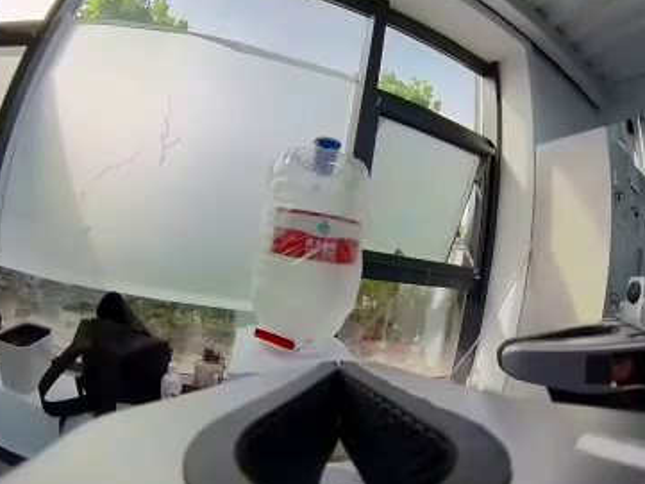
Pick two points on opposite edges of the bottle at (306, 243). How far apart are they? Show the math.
Actual span ≈ 21.7 cm
Opposite edges: (262, 238), (360, 249)
Span in the image = √((360 - 262)² + (249 - 238)²) = 99 px
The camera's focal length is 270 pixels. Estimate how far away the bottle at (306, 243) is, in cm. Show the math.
Distance = focal length · actual span / span in the image = 270 · 21.7 / 99 = 59.2 cm
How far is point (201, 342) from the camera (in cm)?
110.5
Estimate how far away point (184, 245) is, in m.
1.056
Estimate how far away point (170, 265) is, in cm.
103.6
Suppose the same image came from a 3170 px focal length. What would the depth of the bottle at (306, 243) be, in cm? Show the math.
Distance = focal length · actual span / span in the image = 3170 · 21.7 / 99 = 694.8 cm
